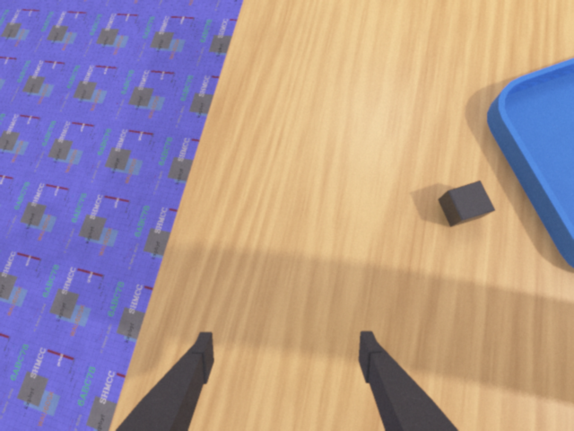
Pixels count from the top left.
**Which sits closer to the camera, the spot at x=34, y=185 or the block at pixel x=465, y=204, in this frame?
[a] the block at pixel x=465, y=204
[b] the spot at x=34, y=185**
[a] the block at pixel x=465, y=204

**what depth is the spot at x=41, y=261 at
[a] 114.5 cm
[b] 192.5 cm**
[a] 114.5 cm

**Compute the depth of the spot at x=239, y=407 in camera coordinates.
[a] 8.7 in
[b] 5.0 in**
[a] 8.7 in

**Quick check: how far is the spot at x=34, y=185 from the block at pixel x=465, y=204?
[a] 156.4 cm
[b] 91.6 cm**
[a] 156.4 cm

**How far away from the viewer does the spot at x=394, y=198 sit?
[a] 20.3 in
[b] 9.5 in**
[b] 9.5 in

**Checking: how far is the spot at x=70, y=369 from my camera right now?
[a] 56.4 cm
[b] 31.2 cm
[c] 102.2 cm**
[c] 102.2 cm

